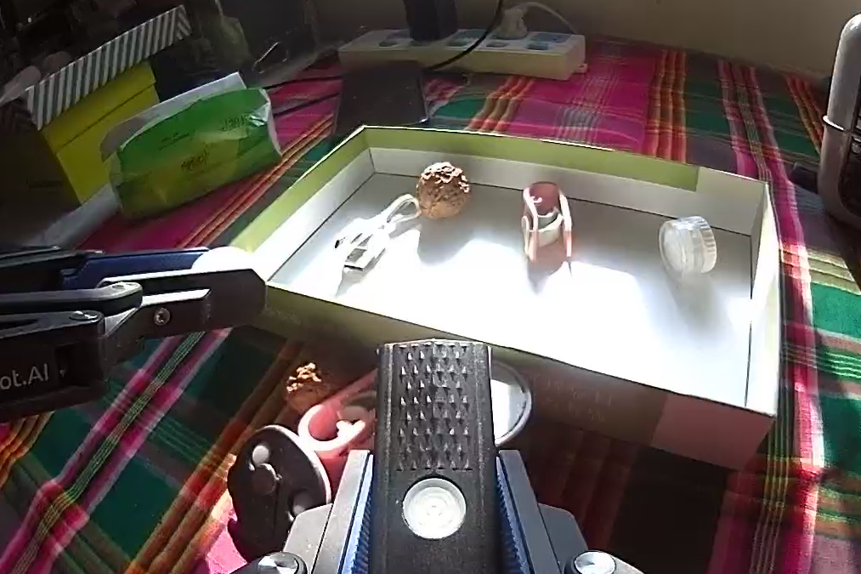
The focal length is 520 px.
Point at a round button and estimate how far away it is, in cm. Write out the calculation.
Position in the image: (433, 508)
Opposite edges: (411, 531), (456, 486)
Apparent size = √((456 − 411)² + (531 − 486)²) = 64 px
Actual size ≈ 1.3 cm
Distance = focal length × actual size / apparent size = 520 × 1.3 / 64 = 10.6 cm
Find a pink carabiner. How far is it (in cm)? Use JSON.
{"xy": [339, 423], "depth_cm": 18.7}
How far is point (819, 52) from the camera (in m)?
0.374
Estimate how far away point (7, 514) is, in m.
0.193
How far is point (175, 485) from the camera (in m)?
0.196
